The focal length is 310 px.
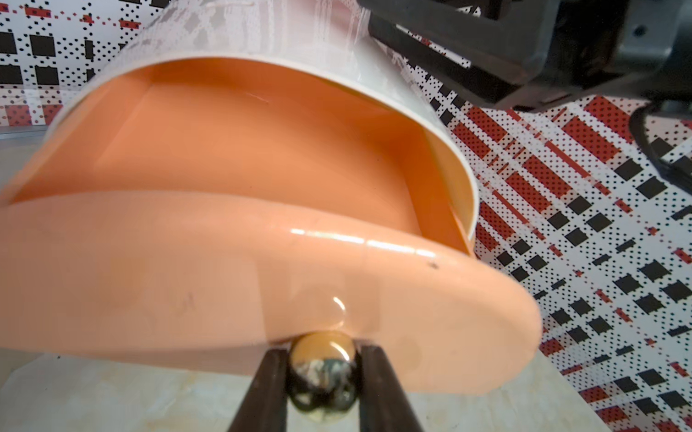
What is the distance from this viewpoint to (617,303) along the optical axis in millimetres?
480

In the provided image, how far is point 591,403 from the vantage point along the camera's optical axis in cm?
54.2

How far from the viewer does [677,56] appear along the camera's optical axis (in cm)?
11.2

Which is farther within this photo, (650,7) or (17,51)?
(17,51)

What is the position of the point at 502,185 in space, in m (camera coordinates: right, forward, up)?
(0.251, 0.523, 0.049)

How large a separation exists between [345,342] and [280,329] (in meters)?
0.019

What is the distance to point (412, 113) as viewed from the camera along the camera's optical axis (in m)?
0.124

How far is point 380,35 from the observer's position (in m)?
0.165

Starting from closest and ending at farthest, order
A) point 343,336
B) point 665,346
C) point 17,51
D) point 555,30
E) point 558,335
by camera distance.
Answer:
point 343,336 < point 555,30 < point 17,51 < point 665,346 < point 558,335

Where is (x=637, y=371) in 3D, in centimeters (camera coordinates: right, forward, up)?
(41.0, 49.1, -20.3)

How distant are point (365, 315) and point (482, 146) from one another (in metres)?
0.506

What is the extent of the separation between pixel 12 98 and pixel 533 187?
2.238 feet

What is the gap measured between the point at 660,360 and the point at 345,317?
0.591 m

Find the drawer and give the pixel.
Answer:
[209, 283]

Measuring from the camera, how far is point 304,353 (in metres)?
0.086

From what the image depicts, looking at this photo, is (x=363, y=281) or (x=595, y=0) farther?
(x=595, y=0)

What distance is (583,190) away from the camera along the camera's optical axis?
462mm

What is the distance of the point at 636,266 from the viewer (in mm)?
454
